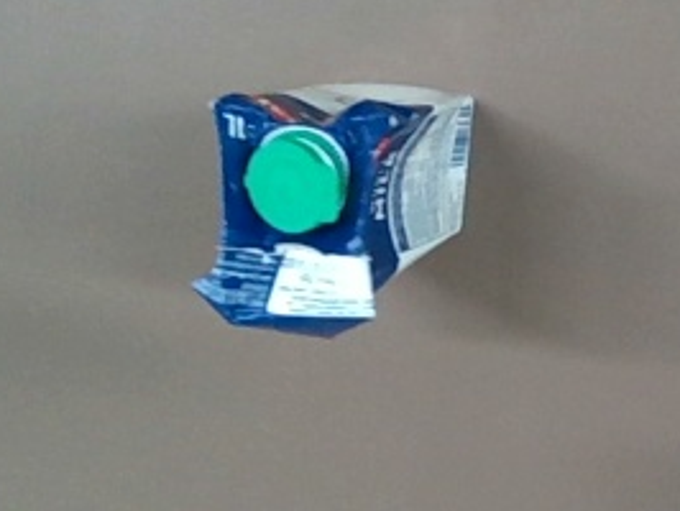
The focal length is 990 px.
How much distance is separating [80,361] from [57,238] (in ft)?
0.230

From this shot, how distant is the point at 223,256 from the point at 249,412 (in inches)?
9.52

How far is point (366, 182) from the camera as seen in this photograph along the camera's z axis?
1.080 feet

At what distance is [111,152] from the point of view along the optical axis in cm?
55.5

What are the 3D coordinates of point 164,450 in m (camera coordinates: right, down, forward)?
(-0.097, 0.111, 0.582)

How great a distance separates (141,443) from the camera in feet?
1.917

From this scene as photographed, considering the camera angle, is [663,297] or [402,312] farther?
[402,312]

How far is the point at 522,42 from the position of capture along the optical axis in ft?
1.608

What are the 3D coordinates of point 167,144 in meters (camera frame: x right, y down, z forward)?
(-0.089, -0.059, 0.546)

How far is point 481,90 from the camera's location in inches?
19.66

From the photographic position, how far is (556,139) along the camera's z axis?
495 mm

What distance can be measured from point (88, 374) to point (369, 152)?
31.1cm

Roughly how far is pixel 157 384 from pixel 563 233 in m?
0.242

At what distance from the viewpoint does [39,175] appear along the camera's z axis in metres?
0.568

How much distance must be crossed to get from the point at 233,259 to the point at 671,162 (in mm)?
252

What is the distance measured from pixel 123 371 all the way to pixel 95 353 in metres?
0.019

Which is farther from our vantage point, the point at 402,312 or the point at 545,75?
the point at 402,312

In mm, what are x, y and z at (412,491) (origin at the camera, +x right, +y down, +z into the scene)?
(41, 131, 549)

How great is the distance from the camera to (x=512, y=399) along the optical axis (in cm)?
52.5

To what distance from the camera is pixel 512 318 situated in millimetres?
517
